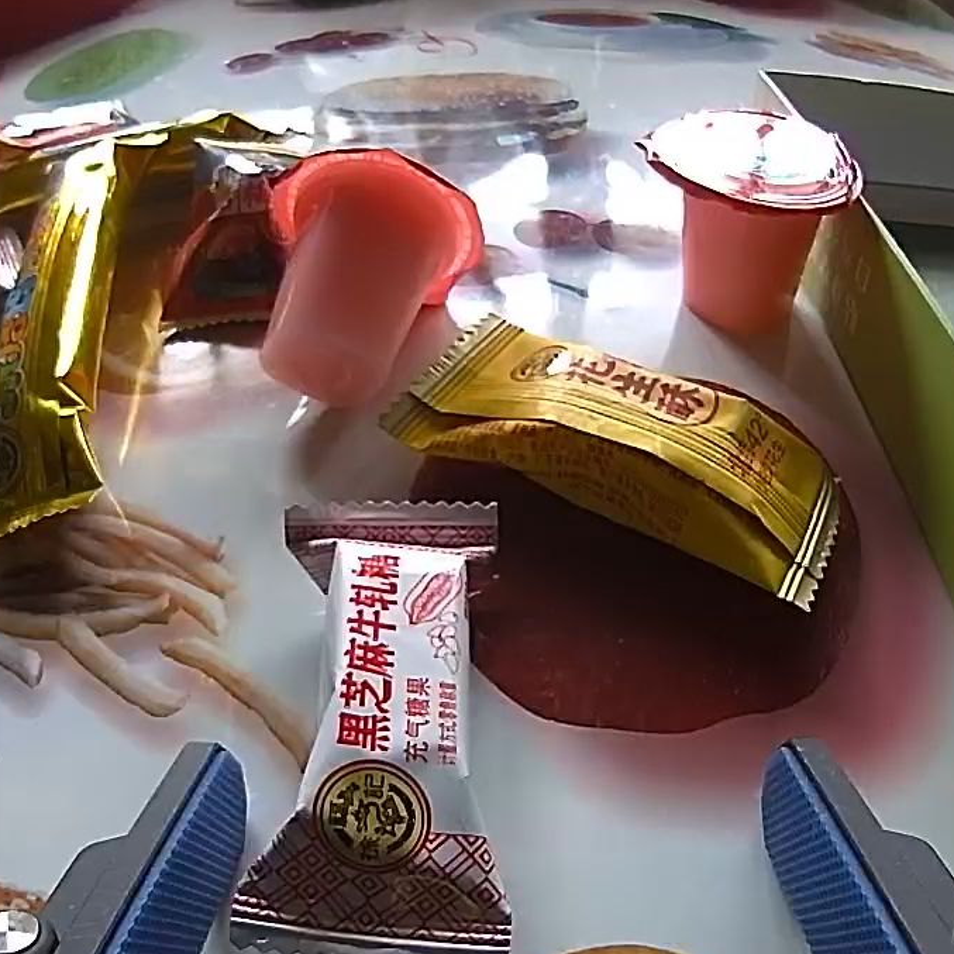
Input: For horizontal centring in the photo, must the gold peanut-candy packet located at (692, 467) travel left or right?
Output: left
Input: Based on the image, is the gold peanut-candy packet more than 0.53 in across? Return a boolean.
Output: true
